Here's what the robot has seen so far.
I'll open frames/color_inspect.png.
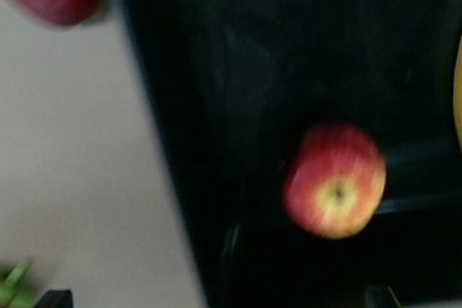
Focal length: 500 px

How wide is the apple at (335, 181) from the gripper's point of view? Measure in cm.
6.3
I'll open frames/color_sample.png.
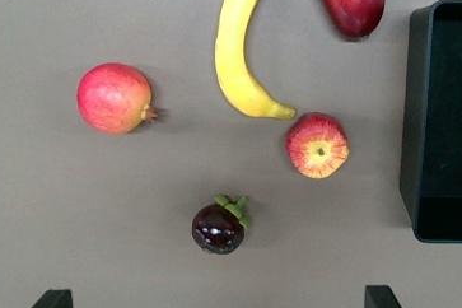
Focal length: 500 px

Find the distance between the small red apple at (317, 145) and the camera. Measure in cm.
52.2
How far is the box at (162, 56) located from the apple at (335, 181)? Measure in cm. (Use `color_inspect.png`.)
13.4
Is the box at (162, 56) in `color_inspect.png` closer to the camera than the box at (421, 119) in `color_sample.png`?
yes
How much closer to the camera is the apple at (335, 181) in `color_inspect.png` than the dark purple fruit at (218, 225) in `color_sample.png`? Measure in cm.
23.9
